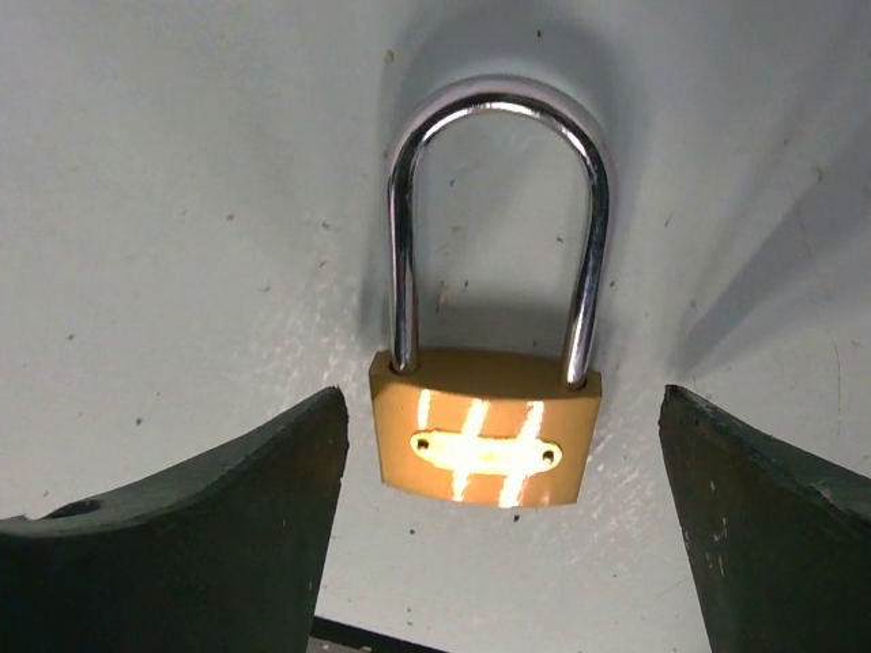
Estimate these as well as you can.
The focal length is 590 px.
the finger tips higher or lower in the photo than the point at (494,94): lower
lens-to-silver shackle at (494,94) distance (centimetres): 11
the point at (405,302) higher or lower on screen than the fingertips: higher
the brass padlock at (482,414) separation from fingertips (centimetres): 1
